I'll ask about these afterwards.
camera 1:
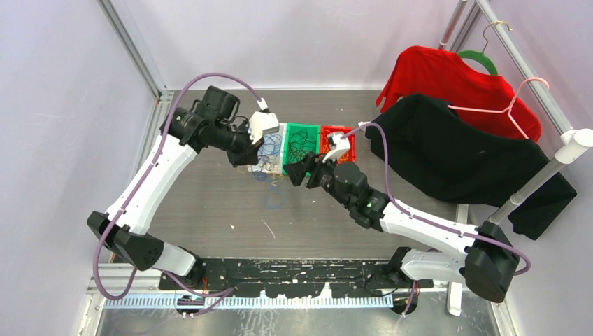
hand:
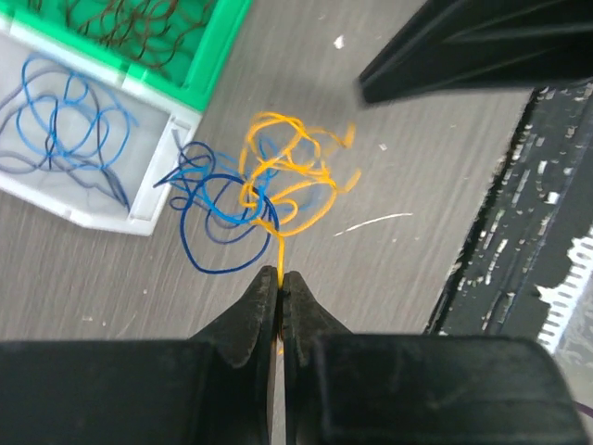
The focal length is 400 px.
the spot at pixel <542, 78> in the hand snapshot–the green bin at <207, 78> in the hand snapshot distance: 27 cm
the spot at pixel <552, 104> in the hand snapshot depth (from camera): 40 cm
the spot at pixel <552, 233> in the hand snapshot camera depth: 42 cm
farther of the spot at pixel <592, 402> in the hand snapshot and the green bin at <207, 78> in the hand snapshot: the spot at pixel <592, 402> in the hand snapshot
